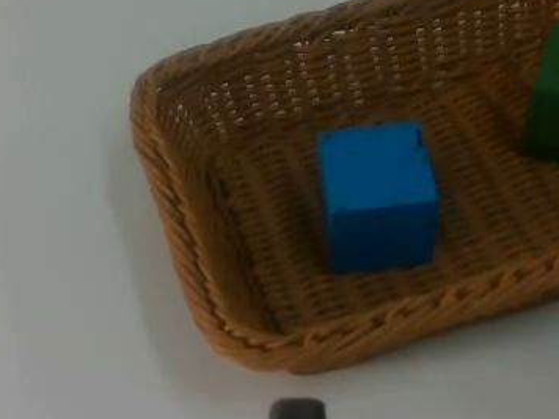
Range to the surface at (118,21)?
around 611 mm
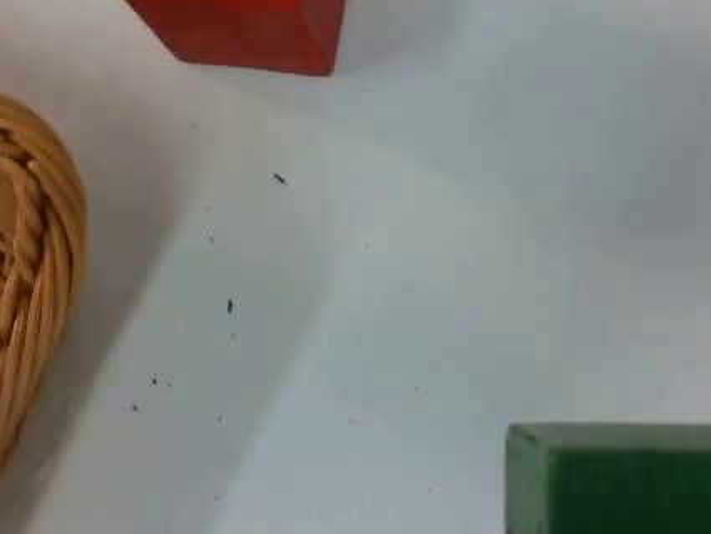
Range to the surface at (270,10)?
around 264 mm
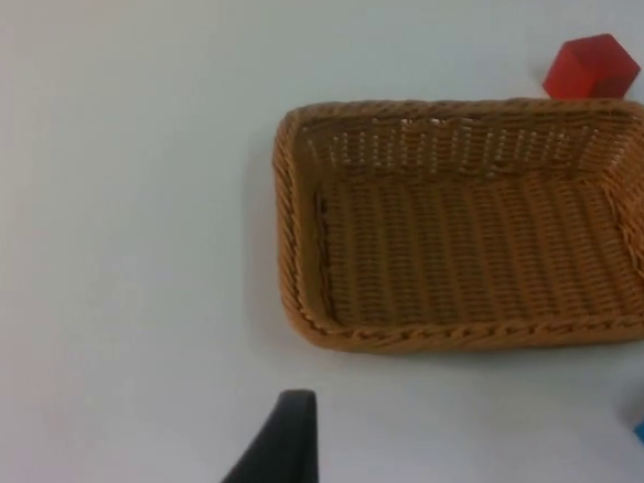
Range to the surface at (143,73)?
around 574 mm
